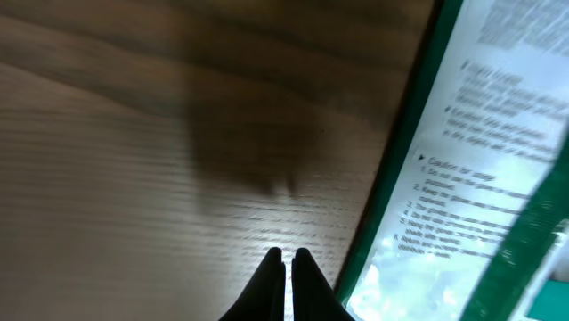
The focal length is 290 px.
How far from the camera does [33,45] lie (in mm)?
97

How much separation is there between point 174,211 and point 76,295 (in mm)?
60

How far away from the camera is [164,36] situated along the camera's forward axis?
98 millimetres

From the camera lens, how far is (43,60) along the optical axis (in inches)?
3.89

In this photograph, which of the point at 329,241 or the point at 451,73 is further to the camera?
the point at 329,241

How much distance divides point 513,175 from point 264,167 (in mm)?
97

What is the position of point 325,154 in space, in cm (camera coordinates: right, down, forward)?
(1.6, -0.2, 11.2)

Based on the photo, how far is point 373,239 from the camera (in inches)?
4.62

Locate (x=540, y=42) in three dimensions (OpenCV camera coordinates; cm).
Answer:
(9.0, -4.2, 10.0)

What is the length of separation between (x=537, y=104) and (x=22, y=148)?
0.191m

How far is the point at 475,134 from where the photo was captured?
0.108 metres

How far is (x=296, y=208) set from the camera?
118mm

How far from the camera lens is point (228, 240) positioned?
12.0 centimetres

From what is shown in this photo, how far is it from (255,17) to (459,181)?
0.097 metres

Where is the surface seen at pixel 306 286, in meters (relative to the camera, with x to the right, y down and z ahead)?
(0.005, 0.029, 0.067)

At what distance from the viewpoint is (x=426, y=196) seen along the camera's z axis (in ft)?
0.370

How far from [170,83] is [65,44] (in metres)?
0.036

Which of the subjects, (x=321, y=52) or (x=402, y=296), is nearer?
(x=321, y=52)

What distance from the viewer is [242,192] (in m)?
0.115

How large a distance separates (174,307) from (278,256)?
0.241 ft
